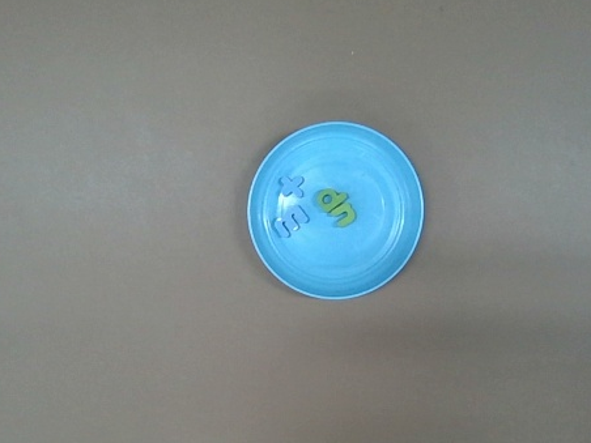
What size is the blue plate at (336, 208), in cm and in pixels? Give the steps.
True size ~ 20.1 cm
Edges: (335, 122), (335, 298)
Apparent size = 298 - 122 = 176 px
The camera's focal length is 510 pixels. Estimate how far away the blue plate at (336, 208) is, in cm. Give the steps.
Distance from the camera = focal length * true size / apparent size = 510 * 20.1 / 176 = 58.2 cm
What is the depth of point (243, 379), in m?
0.634
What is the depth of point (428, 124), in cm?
58.5
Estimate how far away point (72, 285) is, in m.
0.615
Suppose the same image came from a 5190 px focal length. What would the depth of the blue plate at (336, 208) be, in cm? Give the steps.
Distance from the camera = focal length * true size / apparent size = 5190 * 20.1 / 176 = 592.7 cm
